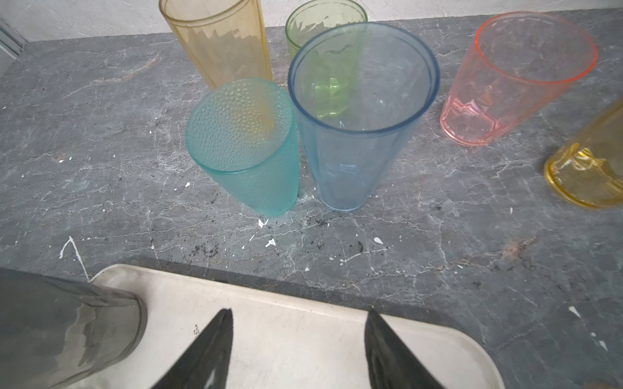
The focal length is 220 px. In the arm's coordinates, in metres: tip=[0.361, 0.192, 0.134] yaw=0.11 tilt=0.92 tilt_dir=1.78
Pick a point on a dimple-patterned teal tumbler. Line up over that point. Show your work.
Dimple-patterned teal tumbler: pixel (260, 173)
Spot straight below the gripper: (311, 312)
Offset right in the picture ≈ -0.025 m
Offset up in the picture ≈ 0.079 m
Picture right, in the arm's axes = (cos(yaw), sin(yaw)) = (cos(0.11), sin(0.11)) = (0.994, 0.110)
Picture up, in the arm's axes = (-sin(yaw), cos(yaw)) = (-0.110, 0.994)
Move = offset right · picture right + offset up · picture up = -0.025 · (0.994, 0.110) + 0.079 · (-0.110, 0.994) = (-0.034, 0.076) m
Goal = tip + move = (0.361, 0.192) + (-0.034, 0.076) = (0.327, 0.268) m
Length of the move = √((-0.034)² + 0.076²) = 0.083 m
Lined up already (within 0.02 m)? 0.083 ≥ 0.02, so no
